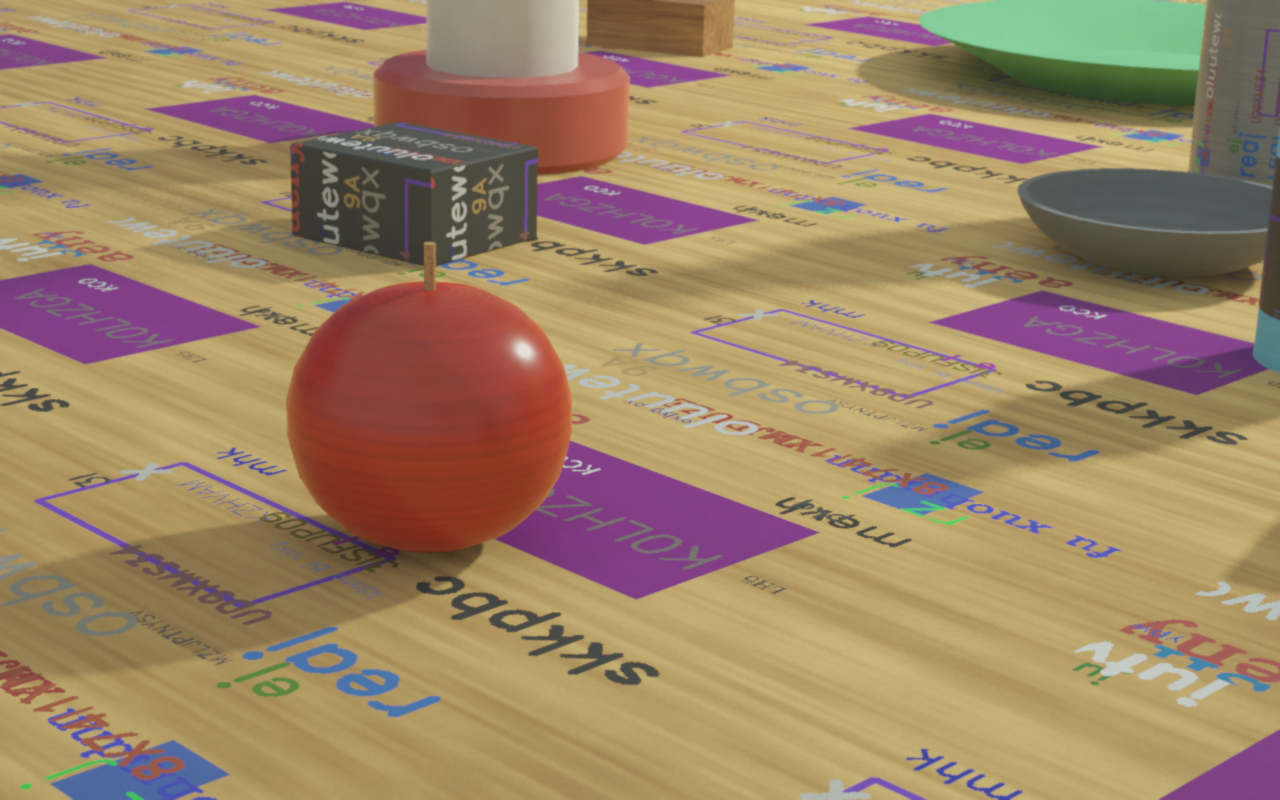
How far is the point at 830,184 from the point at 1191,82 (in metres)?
0.243

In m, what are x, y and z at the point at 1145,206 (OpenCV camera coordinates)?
(0.180, -0.069, 0.787)

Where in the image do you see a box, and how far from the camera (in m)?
[414, 192], 0.715 m

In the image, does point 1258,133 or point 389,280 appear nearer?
point 389,280

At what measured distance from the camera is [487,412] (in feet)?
1.503

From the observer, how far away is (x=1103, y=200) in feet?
2.580

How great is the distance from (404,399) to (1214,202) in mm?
418

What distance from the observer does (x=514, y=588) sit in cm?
46.8

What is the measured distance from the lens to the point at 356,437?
0.457 meters

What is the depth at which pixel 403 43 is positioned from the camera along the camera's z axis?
1.156m

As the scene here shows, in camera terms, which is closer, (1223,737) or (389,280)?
(1223,737)

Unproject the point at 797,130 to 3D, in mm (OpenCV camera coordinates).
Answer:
(68, -117, 959)

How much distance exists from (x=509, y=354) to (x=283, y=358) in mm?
172

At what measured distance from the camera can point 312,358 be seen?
46.9 cm

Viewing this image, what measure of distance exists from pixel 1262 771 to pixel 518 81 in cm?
52.0

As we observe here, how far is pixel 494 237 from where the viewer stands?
74.2 cm

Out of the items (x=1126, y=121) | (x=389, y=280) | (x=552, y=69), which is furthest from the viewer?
(x=1126, y=121)

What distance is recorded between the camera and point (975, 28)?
1153 millimetres
